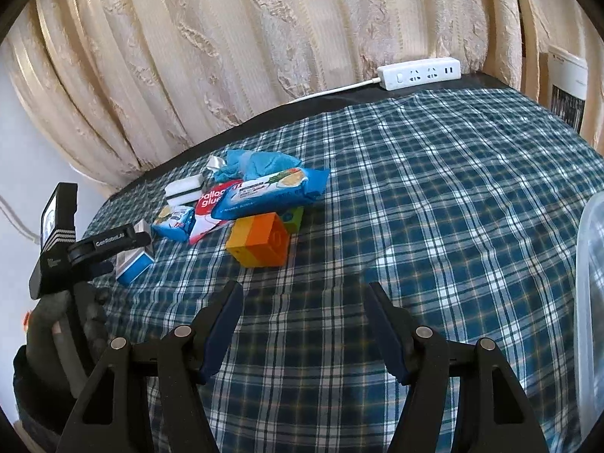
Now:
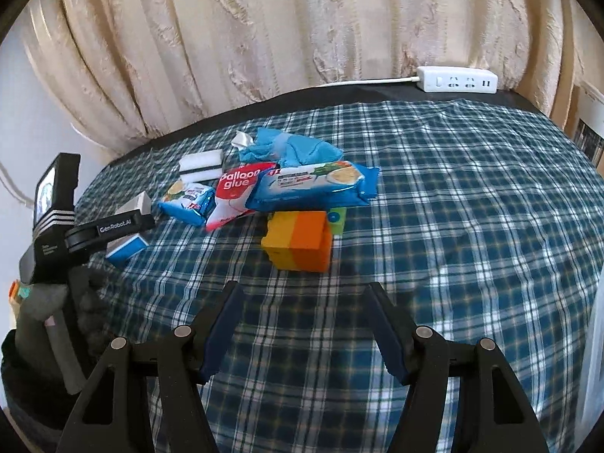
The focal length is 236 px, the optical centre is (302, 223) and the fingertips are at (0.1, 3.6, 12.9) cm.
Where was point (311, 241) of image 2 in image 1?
[262, 238]
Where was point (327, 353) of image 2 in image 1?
[284, 335]
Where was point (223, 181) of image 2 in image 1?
[201, 200]
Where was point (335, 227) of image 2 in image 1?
[289, 225]
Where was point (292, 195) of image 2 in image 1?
[248, 202]
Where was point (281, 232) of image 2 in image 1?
[240, 234]
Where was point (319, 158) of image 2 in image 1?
[277, 169]
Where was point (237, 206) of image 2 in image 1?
[211, 220]
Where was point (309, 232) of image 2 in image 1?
[261, 230]
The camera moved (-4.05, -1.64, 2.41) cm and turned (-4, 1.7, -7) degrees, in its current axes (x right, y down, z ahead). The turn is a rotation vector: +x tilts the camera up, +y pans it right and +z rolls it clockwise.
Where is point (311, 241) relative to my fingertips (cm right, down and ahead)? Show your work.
Match in image 1: (262, 238)
Lens distortion: small
Corrected for the turn = (262, 238) rotated by (4, -1.7, 7) degrees = (254, 216)
Parallax in x = 254 − 311 = -57 px
Pixels from centre = 254 − 302 = -48 px
Depth = (focal length × move right − pixels from centre × move ahead) / parallax = (236 × (-4.05) − (-48) × 2.41) / (-57) = (-955.8 − (-115.68)) / (-57) = -840.12 / (-57) = 14.7 cm
Right of the camera = (x − centre x) × depth / focal length = (311 − 302) × 14.7 / 236 = 0.6 cm
Down from the camera = (y − centre y) × depth / focal length = (241 − 223) × 14.7 / 236 = 1.1 cm
Offset = (right, down, depth) − fingertips = (0.6, 1.1, 14.7) − (0.1, 3.6, 12.9) = (0.5, -2.5, 1.8) cm
Between the fingers? no
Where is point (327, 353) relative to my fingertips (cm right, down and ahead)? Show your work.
Match in image 1: (284, 335)
Lens distortion: too large to triangulate
Depth ≈ 12.5 cm
Right of the camera ≈ 1.5 cm
Down from the camera ≈ 7.8 cm
Offset = (right, down, depth) − fingertips = (1.5, 7.8, 12.5) − (0.1, 3.6, 12.9) = (1.4, 4.2, -0.4) cm
Between the fingers? no
